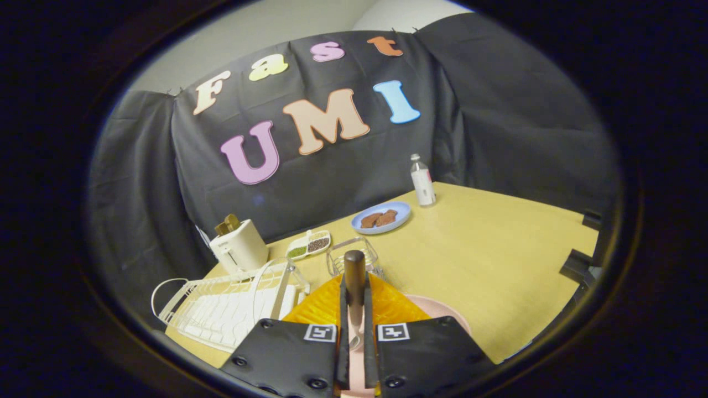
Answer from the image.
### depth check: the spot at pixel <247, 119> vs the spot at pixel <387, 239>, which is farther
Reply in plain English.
The more distant is the spot at pixel <247, 119>.

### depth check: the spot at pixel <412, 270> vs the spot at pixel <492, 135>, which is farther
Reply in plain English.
The more distant is the spot at pixel <492, 135>.

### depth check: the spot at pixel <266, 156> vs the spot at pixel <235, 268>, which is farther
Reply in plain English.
The more distant is the spot at pixel <266, 156>.

